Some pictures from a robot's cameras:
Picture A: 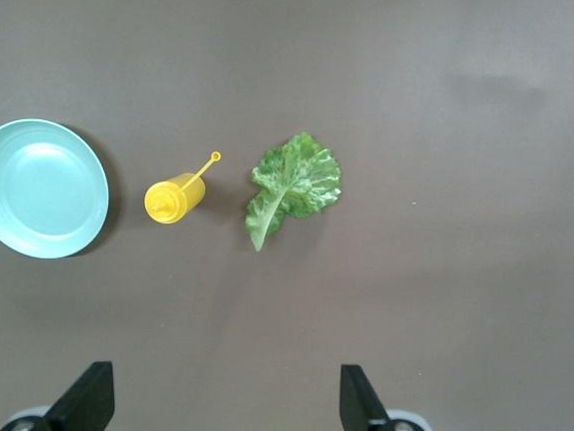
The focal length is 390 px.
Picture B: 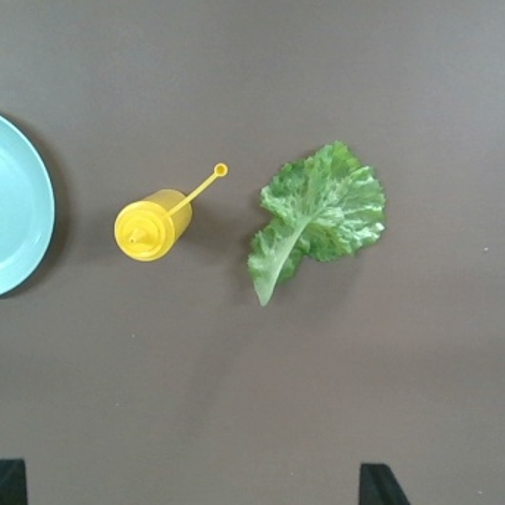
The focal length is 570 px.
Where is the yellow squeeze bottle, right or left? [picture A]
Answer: Left.
